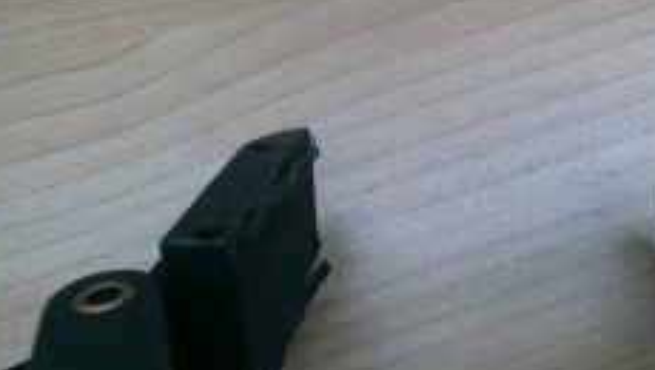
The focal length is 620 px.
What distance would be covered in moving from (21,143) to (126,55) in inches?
1.20

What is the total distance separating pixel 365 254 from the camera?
0.447 feet

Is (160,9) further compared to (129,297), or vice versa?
(160,9)

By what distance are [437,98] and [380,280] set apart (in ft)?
0.170

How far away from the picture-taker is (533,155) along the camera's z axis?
149 millimetres

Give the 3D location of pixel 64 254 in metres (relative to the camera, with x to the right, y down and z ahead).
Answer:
(-0.054, 0.014, 0.141)

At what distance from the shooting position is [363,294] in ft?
0.434

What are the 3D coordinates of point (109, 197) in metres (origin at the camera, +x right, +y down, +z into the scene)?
(-0.046, 0.002, 0.144)

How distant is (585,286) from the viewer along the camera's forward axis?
13.0 centimetres

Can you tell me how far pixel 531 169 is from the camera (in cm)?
14.7

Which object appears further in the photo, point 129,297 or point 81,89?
point 81,89

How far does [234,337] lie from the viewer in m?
0.075

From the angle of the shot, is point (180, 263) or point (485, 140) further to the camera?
point (485, 140)

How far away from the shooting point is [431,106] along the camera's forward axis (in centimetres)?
15.6

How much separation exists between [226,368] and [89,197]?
0.081 meters

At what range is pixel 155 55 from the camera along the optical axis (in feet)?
0.523

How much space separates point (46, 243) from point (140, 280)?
0.254 ft

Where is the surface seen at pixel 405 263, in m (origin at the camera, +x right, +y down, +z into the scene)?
(0.017, 0.017, 0.135)

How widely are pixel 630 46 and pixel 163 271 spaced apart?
5.43 inches

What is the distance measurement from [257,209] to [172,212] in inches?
2.67

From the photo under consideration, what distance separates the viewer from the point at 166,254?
73 millimetres
